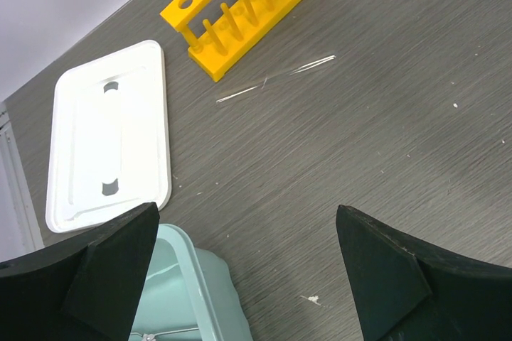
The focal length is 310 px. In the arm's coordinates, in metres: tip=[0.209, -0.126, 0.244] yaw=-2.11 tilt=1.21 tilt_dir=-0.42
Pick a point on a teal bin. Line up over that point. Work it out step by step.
Teal bin: at (215, 321)
Going straight down, the gripper lands at: (307, 245)
Offset right in the image ≈ -0.056 m
Offset up in the image ≈ -0.065 m
Image right, in the arm's axes = (cos(yaw), sin(yaw)) = (cos(-2.11), sin(-2.11)) = (-0.513, -0.858)
Image up, in the arm's axes = (-sin(yaw), cos(yaw)) = (0.858, -0.513)
Move = offset right · image right + offset up · image up = -0.056 · (-0.513, -0.858) + (-0.065) · (0.858, -0.513) = (-0.027, 0.081) m
New position = tip + move = (0.209, -0.126) + (-0.027, 0.081) = (0.182, -0.045) m
Length of the move = √((-0.027)² + 0.081²) = 0.085 m
Lined up before moving (within 0.02 m)? 0.085 ≥ 0.02, so no
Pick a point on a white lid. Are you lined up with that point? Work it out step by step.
White lid: at (110, 153)
Going straight down, the gripper lands at: (307, 245)
Offset right in the image ≈ -0.298 m
Offset up in the image ≈ 0.148 m
Image right, in the arm's axes = (cos(yaw), sin(yaw)) = (cos(-2.11), sin(-2.11)) = (-0.513, -0.858)
Image up, in the arm's axes = (-sin(yaw), cos(yaw)) = (0.858, -0.513)
Move = offset right · image right + offset up · image up = -0.298 · (-0.513, -0.858) + 0.148 · (0.858, -0.513) = (0.280, 0.180) m
New position = tip + move = (0.209, -0.126) + (0.280, 0.180) = (0.489, 0.054) m
Length of the move = √(0.280² + 0.180²) = 0.333 m
Lined up (within 0.02 m)? 0.333 ≥ 0.02, so no
